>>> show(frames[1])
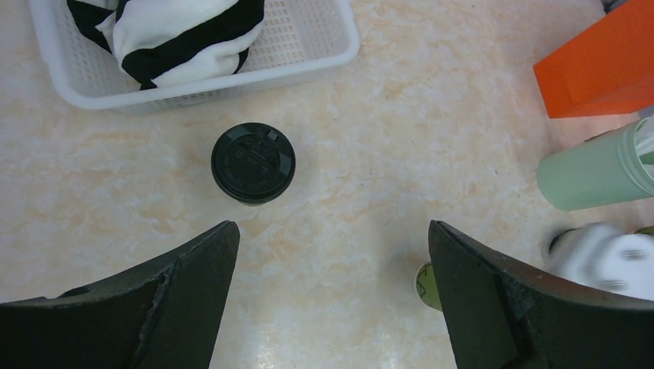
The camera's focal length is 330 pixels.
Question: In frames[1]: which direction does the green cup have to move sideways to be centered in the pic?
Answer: left

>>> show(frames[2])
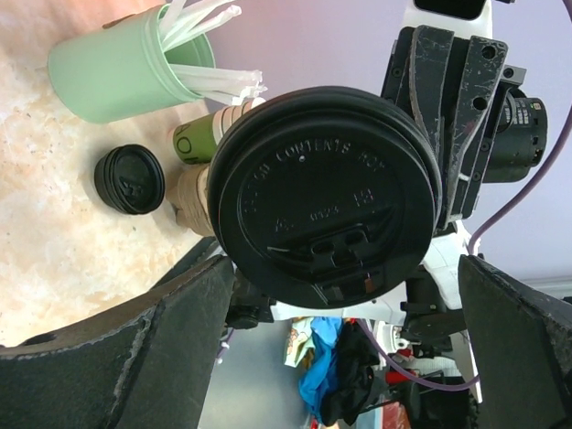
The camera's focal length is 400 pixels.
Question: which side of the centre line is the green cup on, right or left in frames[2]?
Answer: left

